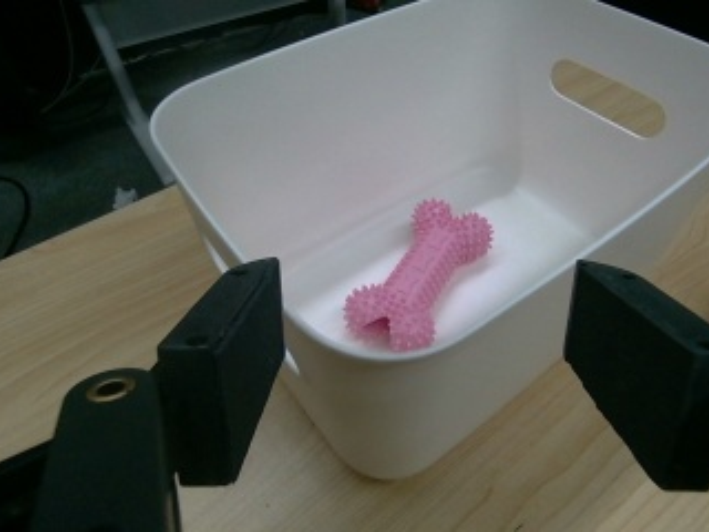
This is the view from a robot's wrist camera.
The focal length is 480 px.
Looking at pixel [599, 490] and pixel [16, 377], the one further back is pixel [16, 377].
For pixel [636, 160] versus pixel [235, 506], the deeper object is pixel [636, 160].
Between the pink bone located at [419, 275] and pixel [34, 167], the nearer to the camera turns out to be the pink bone located at [419, 275].
In camera coordinates, pixel [149, 187] has a depth of 1385 mm.
The camera sees pixel [56, 302] at a depth of 336 mm.
Taking depth into account, the pink bone located at [419, 275] and pixel [34, 167] are 1559 mm apart.
